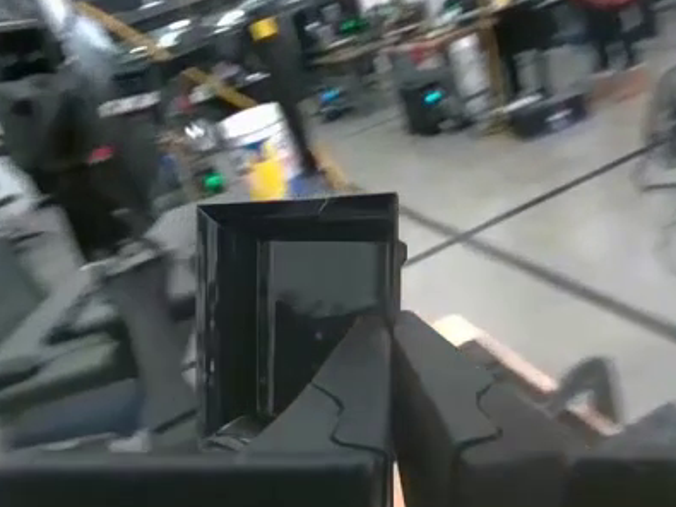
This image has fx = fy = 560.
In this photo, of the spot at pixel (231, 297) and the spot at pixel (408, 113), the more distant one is the spot at pixel (408, 113).
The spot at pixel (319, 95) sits 662 cm from the camera.
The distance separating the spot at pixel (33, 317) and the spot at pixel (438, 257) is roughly 210 cm.
